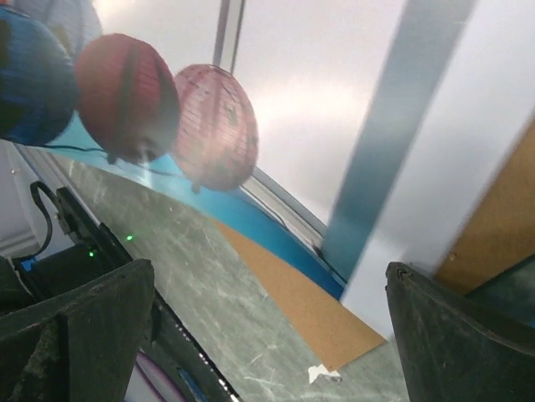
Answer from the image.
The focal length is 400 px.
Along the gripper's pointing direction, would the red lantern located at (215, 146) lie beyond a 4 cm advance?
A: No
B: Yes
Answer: B: Yes
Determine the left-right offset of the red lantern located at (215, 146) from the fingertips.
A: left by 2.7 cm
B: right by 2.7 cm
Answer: A: left by 2.7 cm
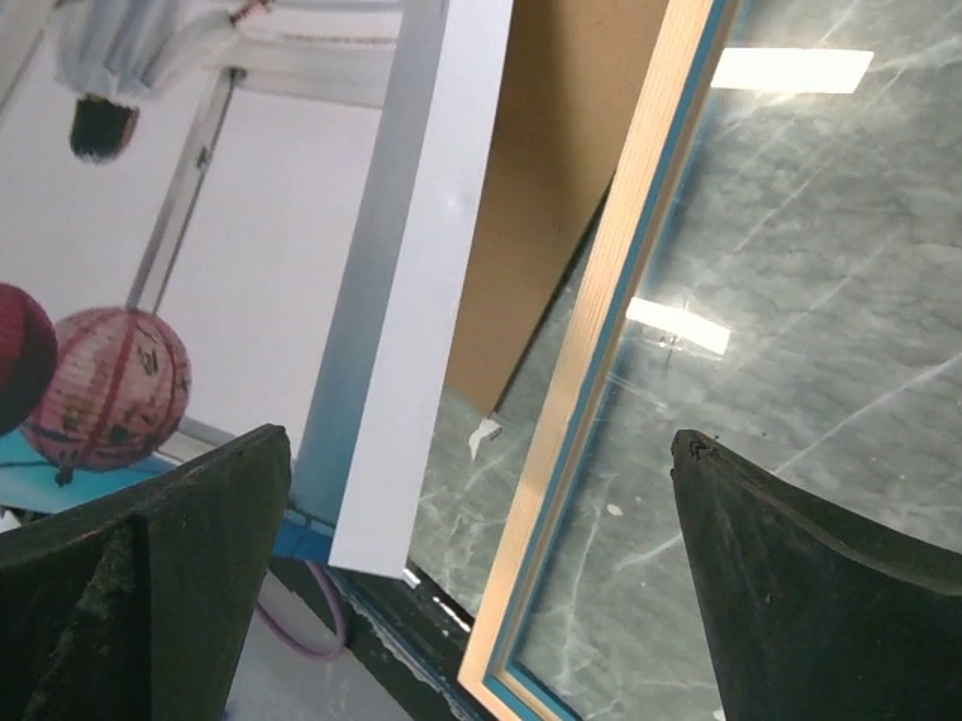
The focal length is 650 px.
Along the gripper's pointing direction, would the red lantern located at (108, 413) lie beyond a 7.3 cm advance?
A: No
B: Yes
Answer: A: No
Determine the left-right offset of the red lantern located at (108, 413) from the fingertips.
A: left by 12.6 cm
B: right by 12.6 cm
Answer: A: left by 12.6 cm
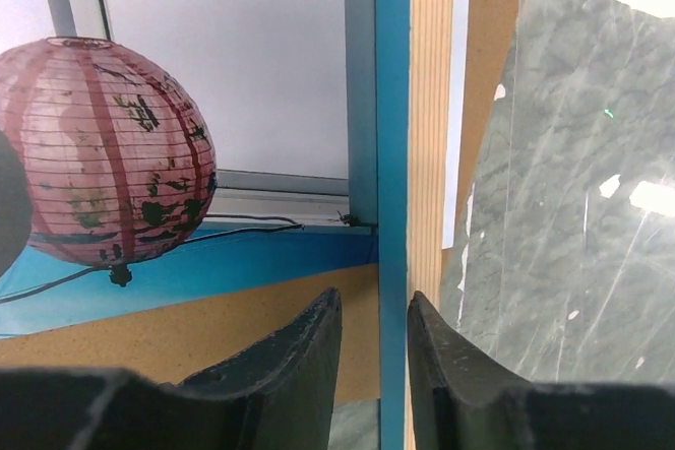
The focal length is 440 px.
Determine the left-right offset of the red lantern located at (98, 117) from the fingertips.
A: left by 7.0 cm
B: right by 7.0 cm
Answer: A: left by 7.0 cm
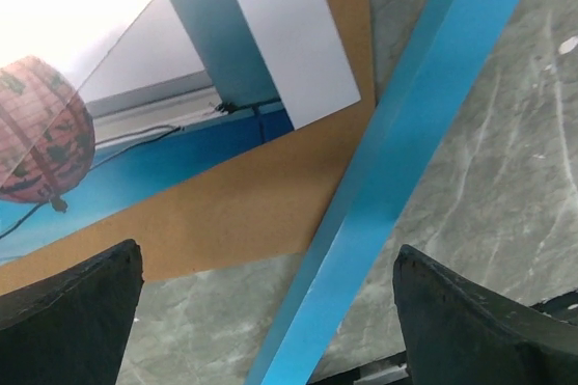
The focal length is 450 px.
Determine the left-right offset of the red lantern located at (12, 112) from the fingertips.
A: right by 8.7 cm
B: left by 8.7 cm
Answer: B: left by 8.7 cm
